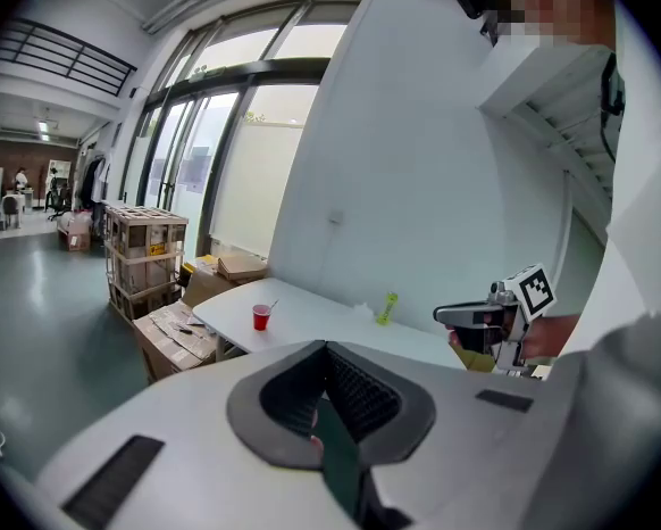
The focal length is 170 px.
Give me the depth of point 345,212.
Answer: Close to 40.5 inches.
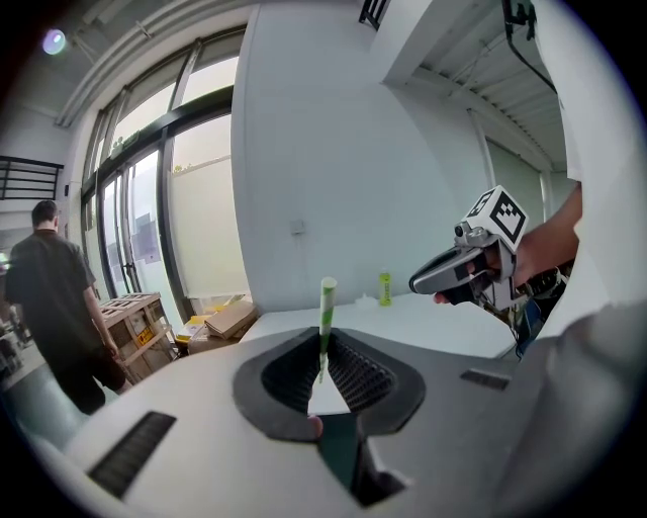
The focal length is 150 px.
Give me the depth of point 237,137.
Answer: Close to 30.6 inches.
